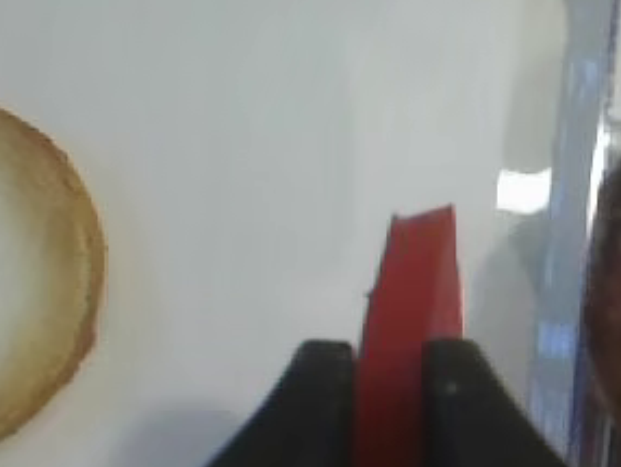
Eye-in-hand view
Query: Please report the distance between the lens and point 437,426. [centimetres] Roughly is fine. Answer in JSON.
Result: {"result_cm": 10}
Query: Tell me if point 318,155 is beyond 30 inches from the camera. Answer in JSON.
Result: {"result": false}
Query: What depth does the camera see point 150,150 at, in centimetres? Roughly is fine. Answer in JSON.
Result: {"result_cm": 31}
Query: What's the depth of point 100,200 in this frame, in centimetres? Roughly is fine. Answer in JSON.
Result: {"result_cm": 31}
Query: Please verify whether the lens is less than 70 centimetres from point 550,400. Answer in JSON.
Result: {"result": true}
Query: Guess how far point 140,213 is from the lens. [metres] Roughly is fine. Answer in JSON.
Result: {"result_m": 0.31}
